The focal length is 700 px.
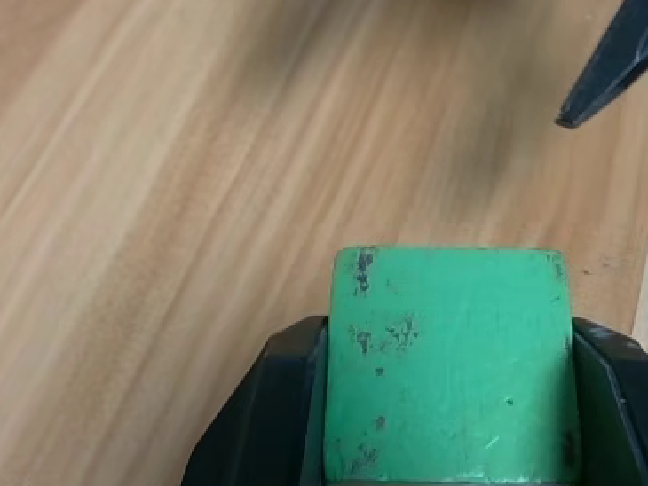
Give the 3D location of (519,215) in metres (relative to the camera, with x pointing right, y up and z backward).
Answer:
(0.065, 0.009, -0.229)

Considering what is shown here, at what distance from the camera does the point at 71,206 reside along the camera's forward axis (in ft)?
0.760

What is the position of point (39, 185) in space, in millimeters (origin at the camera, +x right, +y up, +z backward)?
(-90, 18, -236)

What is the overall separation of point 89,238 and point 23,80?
69 millimetres

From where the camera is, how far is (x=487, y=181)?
236 mm

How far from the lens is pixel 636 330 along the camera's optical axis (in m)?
0.208

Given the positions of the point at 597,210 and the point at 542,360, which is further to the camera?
the point at 597,210

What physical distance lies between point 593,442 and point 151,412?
0.136 m

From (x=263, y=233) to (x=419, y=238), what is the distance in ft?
0.163

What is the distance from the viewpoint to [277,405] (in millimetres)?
92

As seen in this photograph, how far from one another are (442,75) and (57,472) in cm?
18.1

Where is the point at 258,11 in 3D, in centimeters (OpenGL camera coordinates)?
(-2.4, 8.6, -27.4)

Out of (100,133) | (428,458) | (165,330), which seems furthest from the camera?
(100,133)

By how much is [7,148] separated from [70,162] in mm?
21

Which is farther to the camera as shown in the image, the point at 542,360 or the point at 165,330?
the point at 165,330

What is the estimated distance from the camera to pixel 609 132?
0.808ft

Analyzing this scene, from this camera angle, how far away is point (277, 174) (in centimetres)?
23.8

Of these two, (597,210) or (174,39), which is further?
(174,39)

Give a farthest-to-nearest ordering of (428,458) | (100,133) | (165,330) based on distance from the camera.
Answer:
(100,133)
(165,330)
(428,458)

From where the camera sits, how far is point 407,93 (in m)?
0.255

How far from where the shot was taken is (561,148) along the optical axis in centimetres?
24.3

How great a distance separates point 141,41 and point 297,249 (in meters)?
0.102

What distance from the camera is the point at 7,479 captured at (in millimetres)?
189
